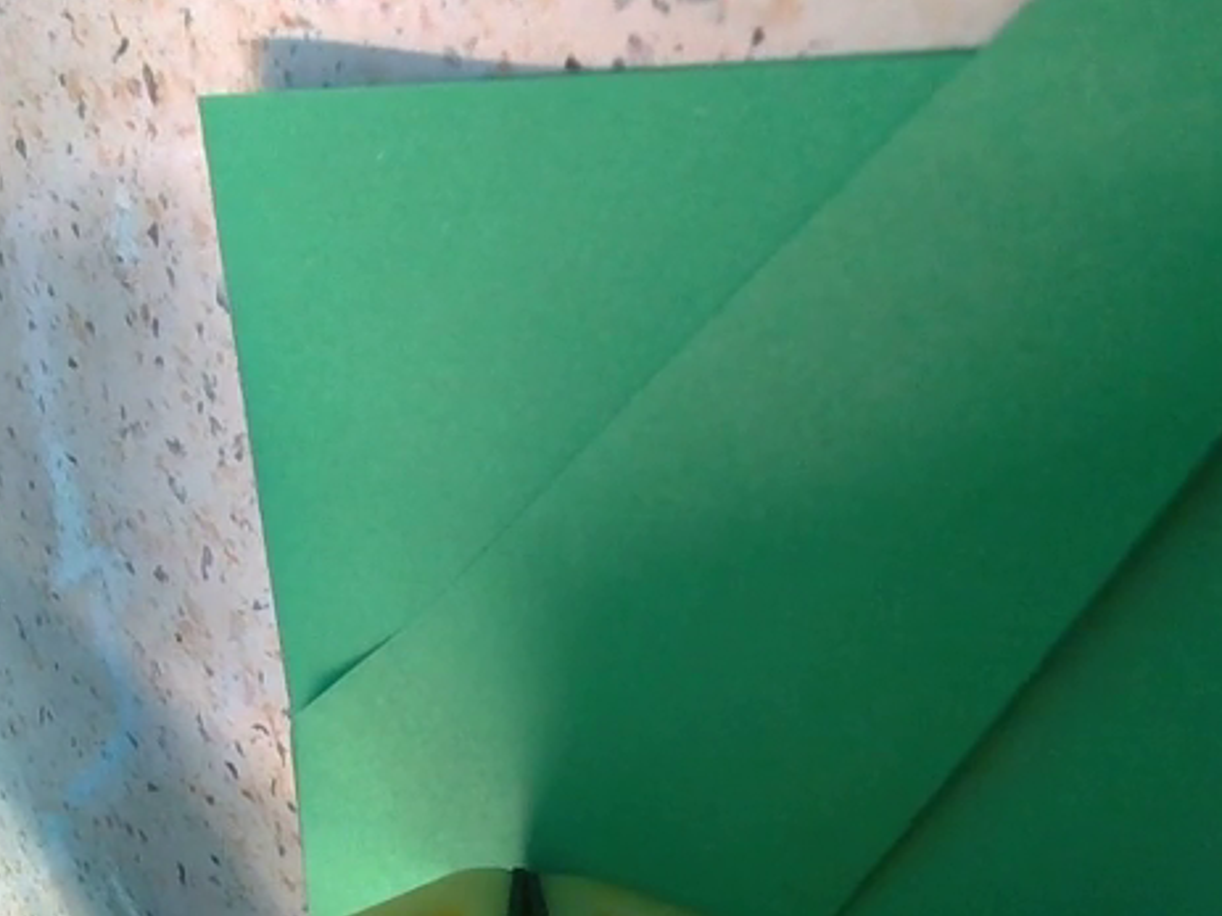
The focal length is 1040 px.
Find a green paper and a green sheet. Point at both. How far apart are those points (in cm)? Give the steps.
Green paper: at (708, 677), depth ≈ 7.1 cm
Green sheet: at (468, 267), depth ≈ 7.6 cm
Offset in the image plane ≈ 3.4 cm
Depth offset = 7.6 − 7.1 = 0.5 cm
Total distance = √(offset in the image plane² + depth offset²) = √(3.4² + 0.5²) = 3.4 cm
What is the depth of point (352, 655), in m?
0.101
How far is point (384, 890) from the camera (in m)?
0.109
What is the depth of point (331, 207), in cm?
8.4
